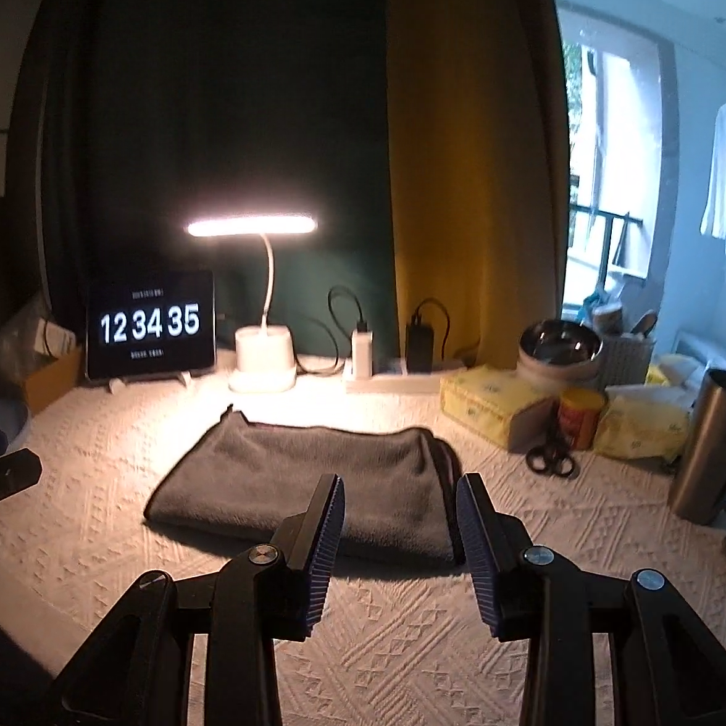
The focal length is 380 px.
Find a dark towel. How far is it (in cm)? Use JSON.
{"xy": [245, 476], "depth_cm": 36.1}
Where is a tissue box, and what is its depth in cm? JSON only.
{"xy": [496, 404], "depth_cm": 43.7}
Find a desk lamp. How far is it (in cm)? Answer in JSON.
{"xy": [266, 360], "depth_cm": 56.7}
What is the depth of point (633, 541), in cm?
29.2
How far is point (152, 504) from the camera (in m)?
0.297
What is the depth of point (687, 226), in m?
1.647
